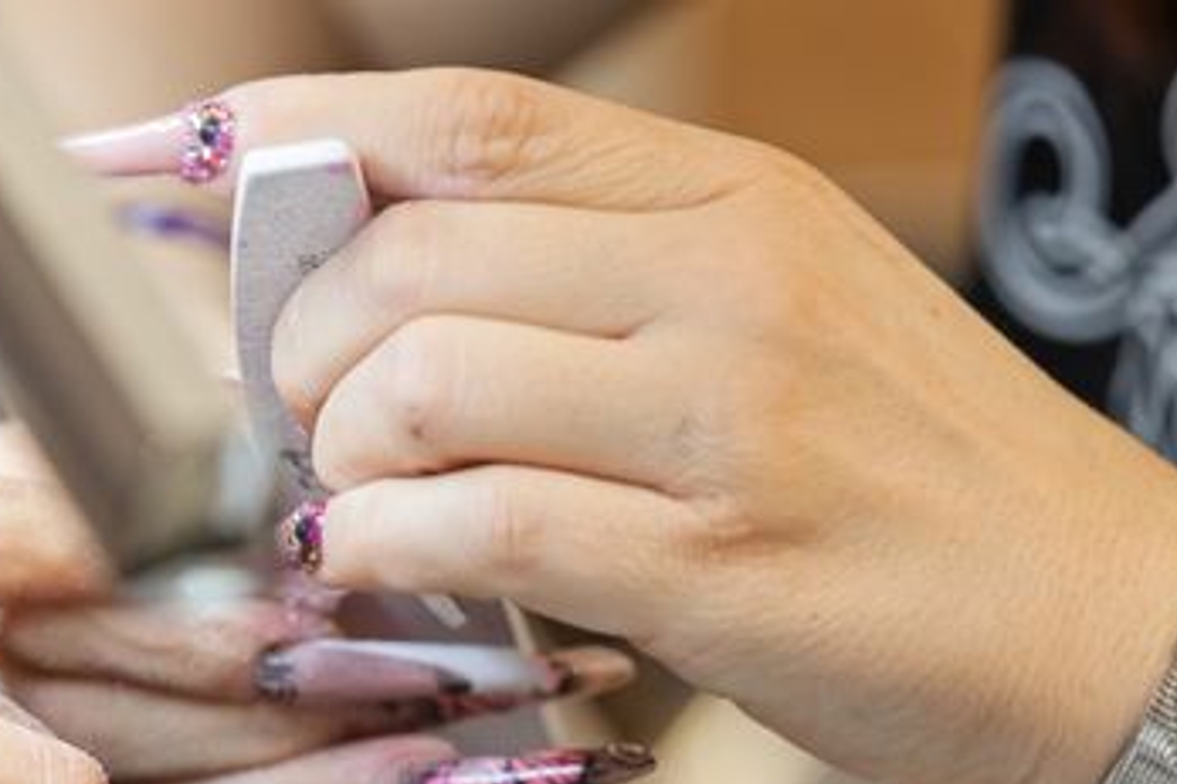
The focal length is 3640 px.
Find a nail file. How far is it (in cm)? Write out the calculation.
Position in the image: (273, 269)
Edge pixels: (279, 147), (442, 622)
Size in pixels = √((442 − 279)² + (622 − 147)²) = 502 px
True size ≈ 9.3 cm
Depth = focal length × true size ÷ size in pixels = 3640 × 9.3 ÷ 502 = 67.4 cm
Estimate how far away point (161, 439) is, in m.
0.610
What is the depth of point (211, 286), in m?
0.667
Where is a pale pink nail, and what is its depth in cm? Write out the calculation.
Position in the image: (164, 144)
Edge pixels: (69, 154), (232, 137)
Size in pixels = √((232 − 69)² + (154 − 137)²) = 164 px
True size ≈ 3.1 cm
Depth = focal length × true size ÷ size in pixels = 3640 × 3.1 ÷ 164 = 68.8 cm
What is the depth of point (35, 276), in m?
0.632
